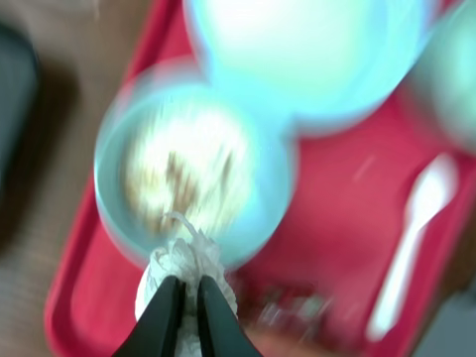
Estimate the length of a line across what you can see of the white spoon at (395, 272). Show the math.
Real size ~ 17.4 cm
Opposite edges: (367, 336), (448, 156)
Apparent size = sqrt((448 - 367)**2 + (336 - 156)**2) = 197 px
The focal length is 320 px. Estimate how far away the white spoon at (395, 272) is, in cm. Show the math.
Depth = focal length * real size / apparent size = 320 * 17.4 / 197 = 28.3 cm
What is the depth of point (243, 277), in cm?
25.3
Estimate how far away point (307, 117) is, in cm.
22.9
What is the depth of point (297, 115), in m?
0.230
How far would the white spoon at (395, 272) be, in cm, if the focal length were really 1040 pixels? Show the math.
Depth = focal length * real size / apparent size = 1040 * 17.4 / 197 = 91.9 cm
